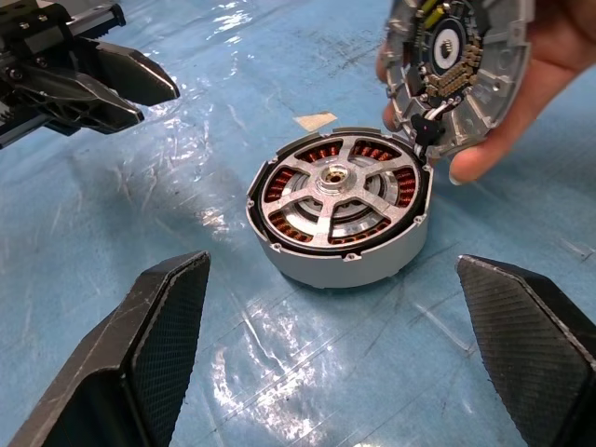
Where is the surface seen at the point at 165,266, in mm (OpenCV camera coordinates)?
(-30, 10, 84)

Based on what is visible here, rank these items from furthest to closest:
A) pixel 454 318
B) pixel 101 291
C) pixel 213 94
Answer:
pixel 213 94 > pixel 101 291 > pixel 454 318

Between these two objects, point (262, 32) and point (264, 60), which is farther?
point (262, 32)

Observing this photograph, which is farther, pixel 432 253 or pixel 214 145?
pixel 214 145

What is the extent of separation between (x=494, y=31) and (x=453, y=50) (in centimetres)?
2.1

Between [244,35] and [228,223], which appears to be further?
[244,35]

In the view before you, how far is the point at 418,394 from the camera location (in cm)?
14.6

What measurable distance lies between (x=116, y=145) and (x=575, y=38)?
34.2 cm

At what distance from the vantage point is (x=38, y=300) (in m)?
0.242

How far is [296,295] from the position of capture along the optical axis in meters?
0.190

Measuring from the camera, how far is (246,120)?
30.9cm

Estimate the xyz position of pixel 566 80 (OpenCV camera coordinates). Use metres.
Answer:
(0.103, -0.055, 0.137)

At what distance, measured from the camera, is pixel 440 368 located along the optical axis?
0.149m

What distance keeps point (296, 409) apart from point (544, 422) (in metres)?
0.106

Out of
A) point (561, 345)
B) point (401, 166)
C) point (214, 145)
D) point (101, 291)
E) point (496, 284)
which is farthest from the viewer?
point (214, 145)

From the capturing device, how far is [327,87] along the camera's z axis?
0.307m

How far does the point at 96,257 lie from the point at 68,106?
4.61 inches

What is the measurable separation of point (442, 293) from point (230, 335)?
105mm

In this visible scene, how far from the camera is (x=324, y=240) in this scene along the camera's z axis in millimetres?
162

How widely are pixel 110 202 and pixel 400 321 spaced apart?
23.7 cm

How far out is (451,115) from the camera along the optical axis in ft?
0.504

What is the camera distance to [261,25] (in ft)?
1.426

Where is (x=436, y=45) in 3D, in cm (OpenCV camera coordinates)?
(5.9, -7.5, 15.2)
